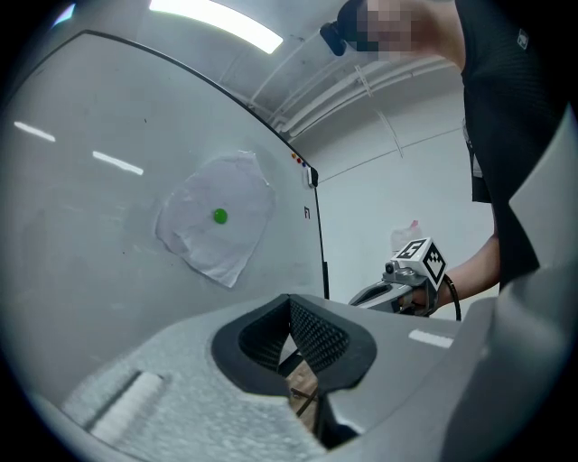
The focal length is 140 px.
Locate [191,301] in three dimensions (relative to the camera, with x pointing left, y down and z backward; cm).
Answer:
(18.1, 13.5, -20.1)

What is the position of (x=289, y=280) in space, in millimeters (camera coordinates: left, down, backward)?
(0, 178, -454)

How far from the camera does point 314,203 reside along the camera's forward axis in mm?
777

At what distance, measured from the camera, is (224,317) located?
24.4cm

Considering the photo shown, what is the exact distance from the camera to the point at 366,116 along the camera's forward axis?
1396mm

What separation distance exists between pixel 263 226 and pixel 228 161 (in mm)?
204

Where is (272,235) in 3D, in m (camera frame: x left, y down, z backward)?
(0.054, 0.019, -0.426)

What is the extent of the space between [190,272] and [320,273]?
603 mm

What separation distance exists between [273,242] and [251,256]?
98 mm

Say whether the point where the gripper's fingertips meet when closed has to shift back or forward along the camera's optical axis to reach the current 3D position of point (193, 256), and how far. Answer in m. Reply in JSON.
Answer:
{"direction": "forward", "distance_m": 0.114}

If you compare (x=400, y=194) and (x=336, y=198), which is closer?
(x=400, y=194)

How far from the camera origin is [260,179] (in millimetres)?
385

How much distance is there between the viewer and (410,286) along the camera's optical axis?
155 millimetres

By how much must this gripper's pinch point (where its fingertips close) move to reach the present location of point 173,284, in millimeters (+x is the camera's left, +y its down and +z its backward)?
(208, 43, -74)

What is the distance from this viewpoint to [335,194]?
1671 millimetres

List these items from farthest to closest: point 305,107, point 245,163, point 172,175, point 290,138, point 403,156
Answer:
point 290,138, point 305,107, point 403,156, point 245,163, point 172,175

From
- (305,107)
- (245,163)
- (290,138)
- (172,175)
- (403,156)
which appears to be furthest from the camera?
(290,138)

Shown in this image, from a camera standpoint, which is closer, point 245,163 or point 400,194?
point 245,163

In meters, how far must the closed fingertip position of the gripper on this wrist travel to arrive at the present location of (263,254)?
0.28

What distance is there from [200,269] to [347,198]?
1641 millimetres

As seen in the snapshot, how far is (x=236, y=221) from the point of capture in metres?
0.32

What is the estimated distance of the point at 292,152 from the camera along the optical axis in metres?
0.65

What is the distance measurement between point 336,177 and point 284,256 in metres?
1.58

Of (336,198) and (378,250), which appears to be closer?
(378,250)

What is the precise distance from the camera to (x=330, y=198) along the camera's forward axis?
5.602 ft

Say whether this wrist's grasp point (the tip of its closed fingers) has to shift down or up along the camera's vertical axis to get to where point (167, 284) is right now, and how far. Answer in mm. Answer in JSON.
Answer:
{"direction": "down", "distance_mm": 42}

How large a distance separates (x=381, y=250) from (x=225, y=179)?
4.766 ft
